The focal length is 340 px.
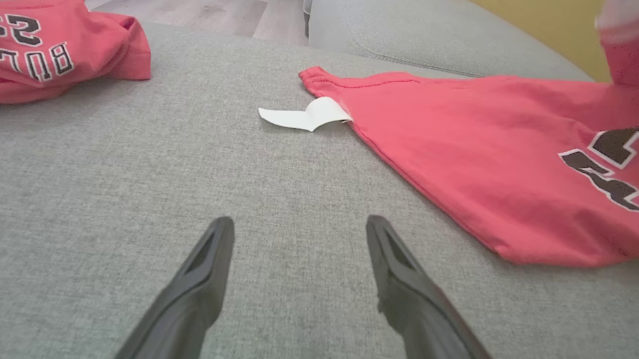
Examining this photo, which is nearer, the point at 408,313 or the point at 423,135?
the point at 408,313

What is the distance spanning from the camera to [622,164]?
0.236 m

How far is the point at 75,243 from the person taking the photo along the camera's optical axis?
133 mm

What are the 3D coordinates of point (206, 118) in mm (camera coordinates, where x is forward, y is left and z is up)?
(216, 73, 39)

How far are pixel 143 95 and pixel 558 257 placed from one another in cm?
26.4

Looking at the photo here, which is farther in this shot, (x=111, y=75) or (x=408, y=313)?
(x=111, y=75)

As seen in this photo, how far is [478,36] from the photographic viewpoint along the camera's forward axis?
698 mm

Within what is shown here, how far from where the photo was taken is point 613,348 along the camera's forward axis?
0.494 feet

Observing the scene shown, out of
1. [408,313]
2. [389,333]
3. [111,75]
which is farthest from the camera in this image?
[111,75]

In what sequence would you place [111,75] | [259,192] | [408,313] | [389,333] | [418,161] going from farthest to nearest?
[111,75] → [418,161] → [259,192] → [389,333] → [408,313]

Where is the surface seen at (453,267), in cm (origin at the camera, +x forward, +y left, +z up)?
(16.4, -6.5, -4.3)

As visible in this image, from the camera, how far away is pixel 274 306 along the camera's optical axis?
0.436ft

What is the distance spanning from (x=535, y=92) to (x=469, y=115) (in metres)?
0.086

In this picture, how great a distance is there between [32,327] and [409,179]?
0.189 metres

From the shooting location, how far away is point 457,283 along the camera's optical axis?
15.8 cm

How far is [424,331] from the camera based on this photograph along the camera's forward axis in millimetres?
70

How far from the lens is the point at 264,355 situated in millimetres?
120

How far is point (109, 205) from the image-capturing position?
0.494 feet

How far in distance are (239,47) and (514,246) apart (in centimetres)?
29.7

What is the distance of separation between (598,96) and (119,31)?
361 millimetres

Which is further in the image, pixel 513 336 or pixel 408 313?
pixel 513 336

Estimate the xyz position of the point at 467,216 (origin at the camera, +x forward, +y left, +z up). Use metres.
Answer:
(0.181, -0.078, -0.020)

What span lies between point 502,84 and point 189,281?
333mm
